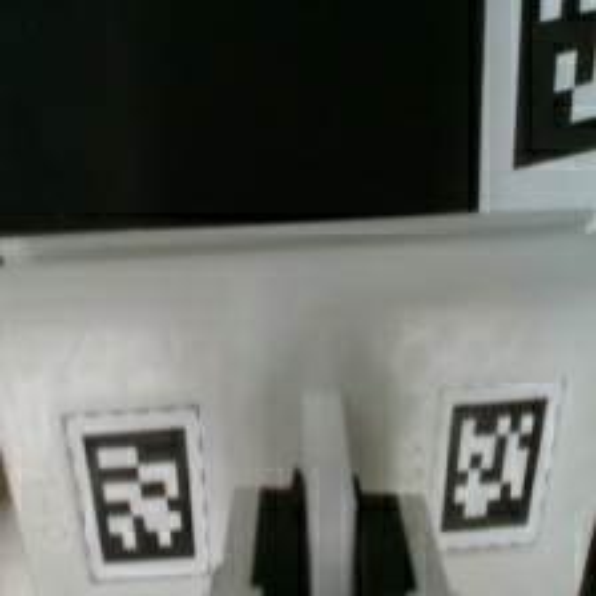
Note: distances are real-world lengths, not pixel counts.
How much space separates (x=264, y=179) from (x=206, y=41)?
0.029m

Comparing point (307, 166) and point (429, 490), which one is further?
point (307, 166)

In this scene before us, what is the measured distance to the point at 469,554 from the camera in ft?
0.302

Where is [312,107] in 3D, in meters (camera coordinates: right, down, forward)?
(0.003, -0.032, 0.130)

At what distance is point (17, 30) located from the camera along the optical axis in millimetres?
119

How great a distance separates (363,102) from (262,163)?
0.033m

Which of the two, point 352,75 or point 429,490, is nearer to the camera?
point 429,490

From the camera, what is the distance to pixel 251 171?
0.133m

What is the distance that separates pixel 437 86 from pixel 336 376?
0.078 meters

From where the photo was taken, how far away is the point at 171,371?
0.257ft

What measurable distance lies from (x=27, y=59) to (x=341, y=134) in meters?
0.093

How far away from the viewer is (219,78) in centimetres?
12.7

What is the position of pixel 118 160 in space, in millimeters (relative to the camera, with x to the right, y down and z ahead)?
(-57, -23, 130)

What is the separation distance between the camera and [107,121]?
0.419ft

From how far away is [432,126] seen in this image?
13.5 cm

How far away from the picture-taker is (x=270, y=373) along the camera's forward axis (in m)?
0.080

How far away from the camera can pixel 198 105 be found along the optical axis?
128 millimetres

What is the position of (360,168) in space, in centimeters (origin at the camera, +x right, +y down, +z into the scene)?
(1.9, -2.3, 13.5)

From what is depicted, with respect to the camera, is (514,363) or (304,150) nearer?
(514,363)

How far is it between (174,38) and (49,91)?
0.038m

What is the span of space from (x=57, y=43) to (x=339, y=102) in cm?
8.3
